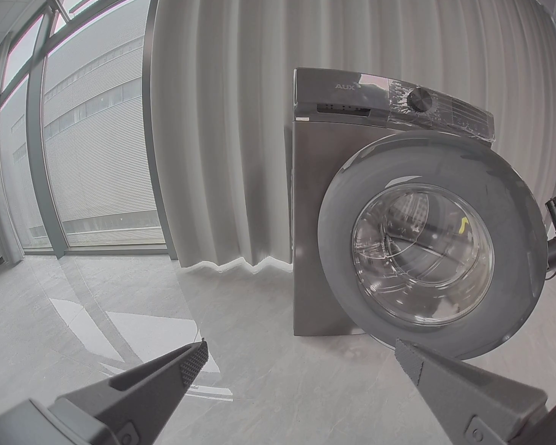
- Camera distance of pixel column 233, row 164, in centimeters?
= 98.5
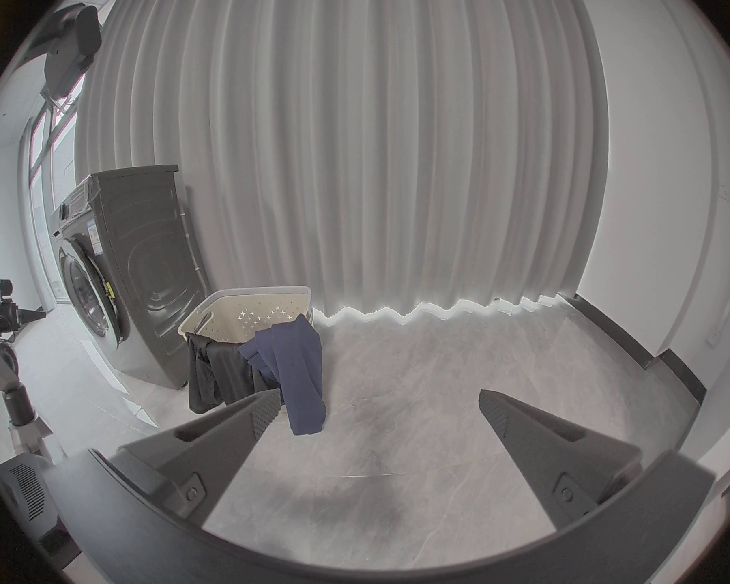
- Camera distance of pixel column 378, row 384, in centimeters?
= 76.3
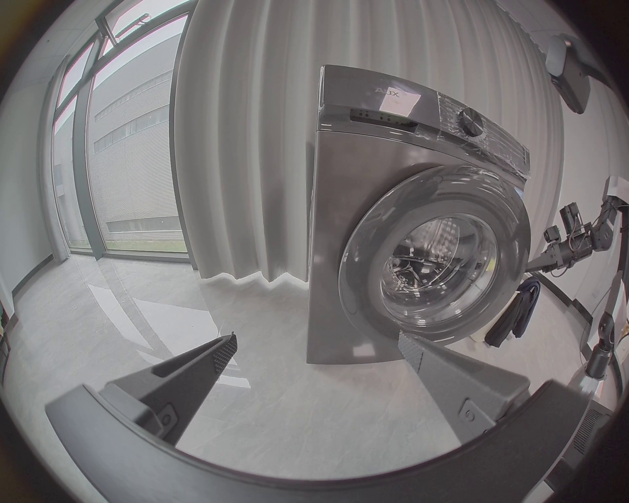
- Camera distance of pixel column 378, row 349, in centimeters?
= 53.6
